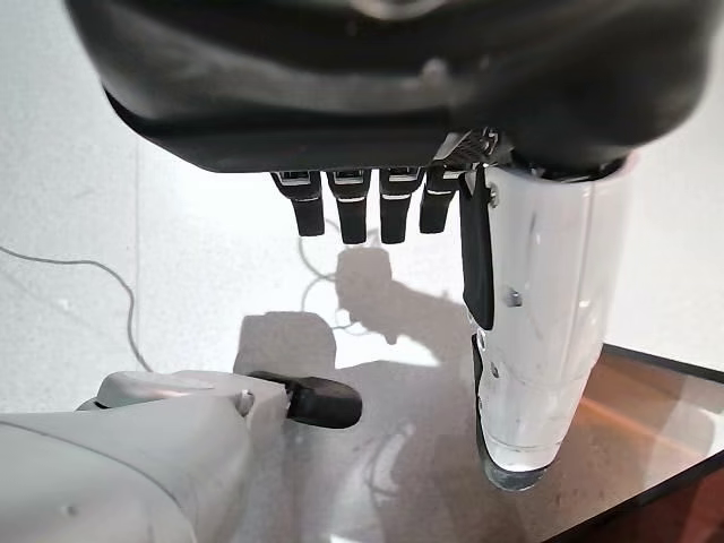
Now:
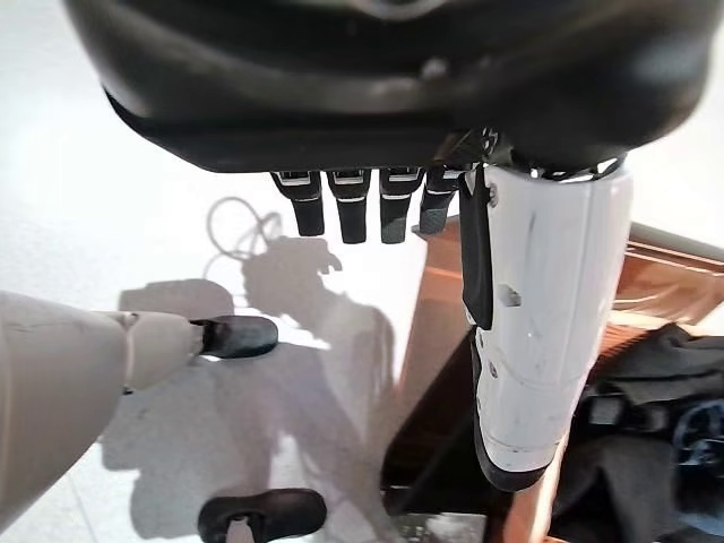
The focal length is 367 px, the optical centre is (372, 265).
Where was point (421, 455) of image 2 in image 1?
out of view
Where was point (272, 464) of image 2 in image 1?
out of view
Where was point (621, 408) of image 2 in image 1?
out of view
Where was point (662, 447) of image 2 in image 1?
out of view
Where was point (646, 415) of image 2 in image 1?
out of view
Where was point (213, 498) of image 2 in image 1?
out of view
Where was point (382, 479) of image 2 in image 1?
out of view
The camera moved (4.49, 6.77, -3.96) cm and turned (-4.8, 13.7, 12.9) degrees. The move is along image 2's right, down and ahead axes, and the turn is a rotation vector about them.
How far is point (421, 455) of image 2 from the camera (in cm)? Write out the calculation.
Same point in image 1: out of view, so can't triangulate
Depth: about 54.7 cm
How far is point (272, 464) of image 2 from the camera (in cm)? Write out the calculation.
Same point in image 1: out of view, so can't triangulate
Depth: about 55.9 cm
